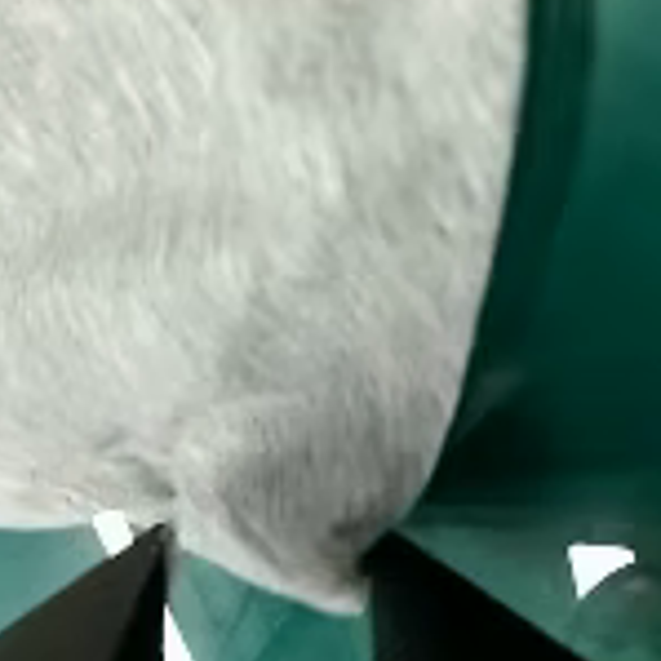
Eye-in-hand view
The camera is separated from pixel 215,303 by 14.1 cm.
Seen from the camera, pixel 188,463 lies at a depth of 15.4 cm.
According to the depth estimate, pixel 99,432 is 16.3 cm from the camera.
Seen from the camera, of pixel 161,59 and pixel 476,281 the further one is pixel 161,59.
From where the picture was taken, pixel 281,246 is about 13.6 cm away.
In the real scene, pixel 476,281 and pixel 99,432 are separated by 6.9 cm, point to point.
